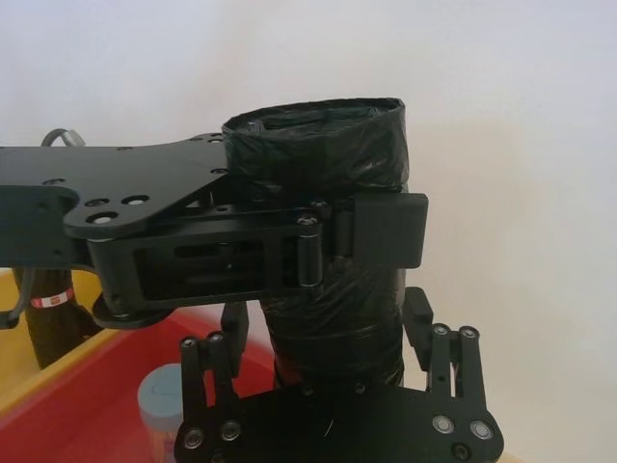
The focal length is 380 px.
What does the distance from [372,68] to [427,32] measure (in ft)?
0.12

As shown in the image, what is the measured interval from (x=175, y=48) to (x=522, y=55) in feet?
0.80

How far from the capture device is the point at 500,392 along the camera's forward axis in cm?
28.1

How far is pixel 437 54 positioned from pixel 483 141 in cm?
5.6

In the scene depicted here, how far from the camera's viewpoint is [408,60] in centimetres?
22.0

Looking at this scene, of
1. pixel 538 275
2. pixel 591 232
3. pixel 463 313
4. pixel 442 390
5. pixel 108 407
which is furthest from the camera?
pixel 108 407

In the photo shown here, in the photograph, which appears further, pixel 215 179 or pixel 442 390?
pixel 442 390

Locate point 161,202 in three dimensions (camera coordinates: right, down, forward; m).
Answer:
(-0.033, -0.007, 0.085)

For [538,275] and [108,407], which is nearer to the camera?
[538,275]

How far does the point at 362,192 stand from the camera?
97 mm

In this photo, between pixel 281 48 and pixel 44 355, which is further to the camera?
pixel 44 355

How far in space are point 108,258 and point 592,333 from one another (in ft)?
0.90

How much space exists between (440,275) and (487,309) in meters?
0.04

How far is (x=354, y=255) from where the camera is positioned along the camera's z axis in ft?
0.34

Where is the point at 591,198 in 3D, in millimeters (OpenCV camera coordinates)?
(154, -18, 205)

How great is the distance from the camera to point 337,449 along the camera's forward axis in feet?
0.31

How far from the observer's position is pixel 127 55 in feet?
1.05

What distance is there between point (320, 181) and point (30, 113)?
47.6 centimetres

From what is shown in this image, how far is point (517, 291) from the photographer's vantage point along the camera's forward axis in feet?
0.81

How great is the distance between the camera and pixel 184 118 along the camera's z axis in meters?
0.32

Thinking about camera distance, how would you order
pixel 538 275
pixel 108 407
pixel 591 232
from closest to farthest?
pixel 591 232, pixel 538 275, pixel 108 407

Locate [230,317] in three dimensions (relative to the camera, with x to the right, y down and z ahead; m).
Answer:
(-0.033, 0.035, 0.155)

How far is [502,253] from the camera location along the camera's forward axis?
241 millimetres
